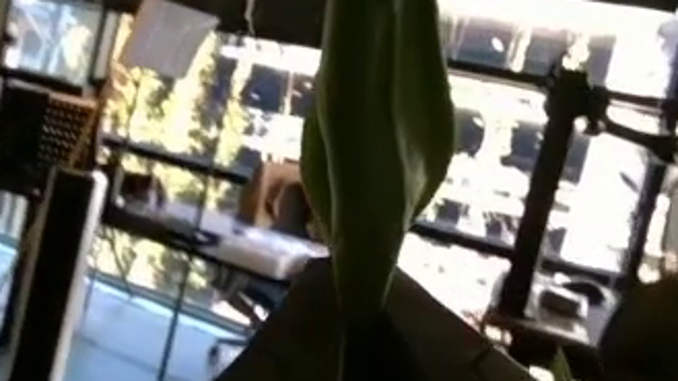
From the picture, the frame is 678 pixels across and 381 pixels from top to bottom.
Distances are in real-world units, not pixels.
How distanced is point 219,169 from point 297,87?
617 mm

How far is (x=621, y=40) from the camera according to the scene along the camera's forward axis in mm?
3206

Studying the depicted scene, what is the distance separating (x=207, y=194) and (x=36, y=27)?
1491mm

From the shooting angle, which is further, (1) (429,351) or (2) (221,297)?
(2) (221,297)

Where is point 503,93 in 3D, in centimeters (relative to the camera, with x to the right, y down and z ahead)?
(79.8, -47.6, 331.7)

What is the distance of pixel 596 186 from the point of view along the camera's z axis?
10.604ft

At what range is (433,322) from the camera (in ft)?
0.259

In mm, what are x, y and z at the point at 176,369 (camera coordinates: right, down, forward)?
(-749, 819, 3033)

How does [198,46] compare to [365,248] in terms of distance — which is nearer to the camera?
[365,248]

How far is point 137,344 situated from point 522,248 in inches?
101.09

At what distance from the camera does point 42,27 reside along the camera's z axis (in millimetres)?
3815

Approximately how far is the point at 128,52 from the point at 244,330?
1462 mm

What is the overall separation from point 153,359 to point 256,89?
4.868 feet

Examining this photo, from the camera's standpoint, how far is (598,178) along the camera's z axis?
3.235 m

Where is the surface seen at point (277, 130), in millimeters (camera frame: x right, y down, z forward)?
(-338, -320, 3557)

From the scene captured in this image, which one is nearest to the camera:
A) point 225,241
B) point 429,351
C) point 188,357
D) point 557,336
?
point 429,351

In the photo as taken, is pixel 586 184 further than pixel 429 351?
Yes

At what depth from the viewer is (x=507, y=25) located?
10.853 ft

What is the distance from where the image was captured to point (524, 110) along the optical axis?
3293mm

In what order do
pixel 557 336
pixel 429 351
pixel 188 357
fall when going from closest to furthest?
pixel 429 351 → pixel 557 336 → pixel 188 357

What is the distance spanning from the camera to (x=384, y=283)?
8.9cm

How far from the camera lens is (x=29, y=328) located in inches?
75.72

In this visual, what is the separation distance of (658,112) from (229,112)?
2.116m
